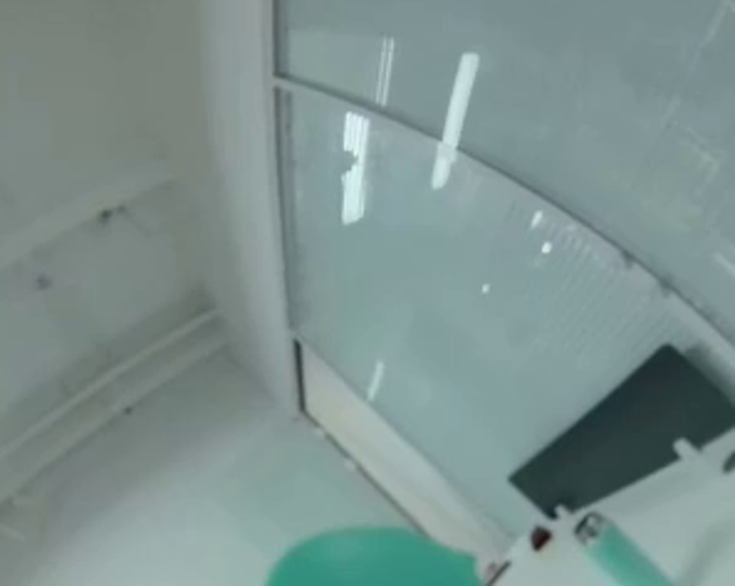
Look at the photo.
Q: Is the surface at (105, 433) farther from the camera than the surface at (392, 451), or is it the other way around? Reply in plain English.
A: Checking the surface at (105, 433) against the surface at (392, 451), the farther from the camera turns out to be the surface at (105, 433).
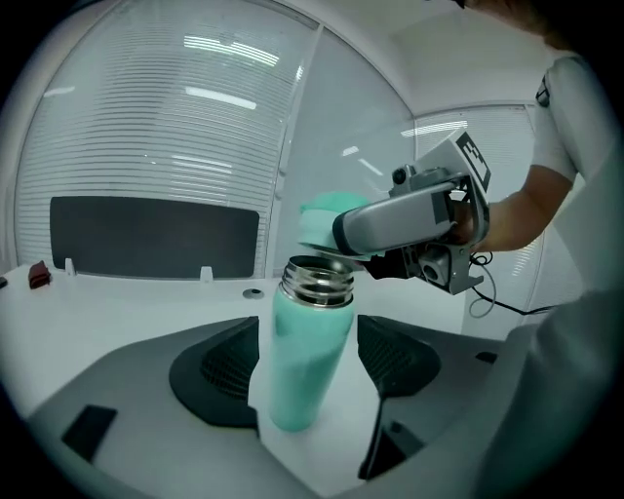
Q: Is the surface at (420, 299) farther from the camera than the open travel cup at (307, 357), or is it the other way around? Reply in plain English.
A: Checking the surface at (420, 299) against the open travel cup at (307, 357), the farther from the camera turns out to be the surface at (420, 299).
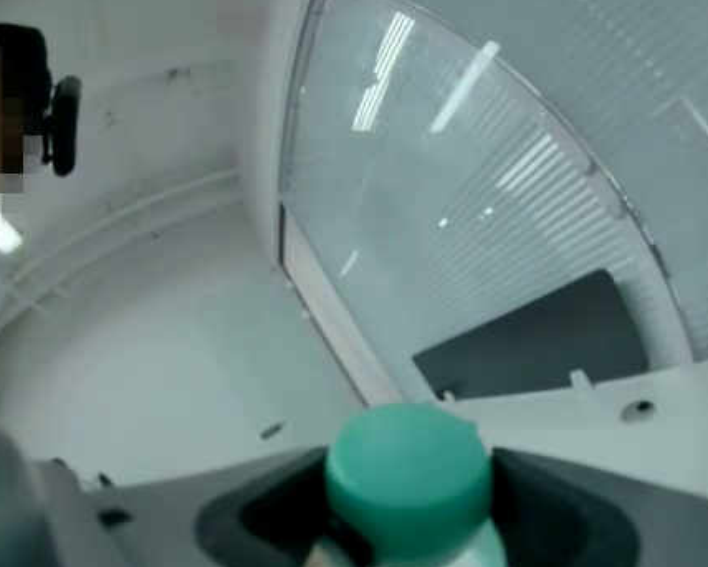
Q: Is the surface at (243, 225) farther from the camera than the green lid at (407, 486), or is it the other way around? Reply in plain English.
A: Checking the surface at (243, 225) against the green lid at (407, 486), the farther from the camera turns out to be the surface at (243, 225).
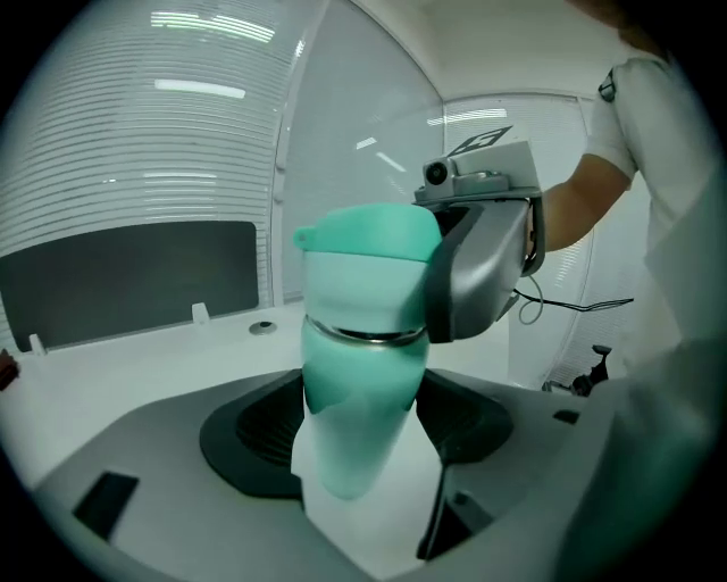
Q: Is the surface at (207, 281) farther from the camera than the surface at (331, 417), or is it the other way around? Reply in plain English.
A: Checking the surface at (207, 281) against the surface at (331, 417), the farther from the camera turns out to be the surface at (207, 281).
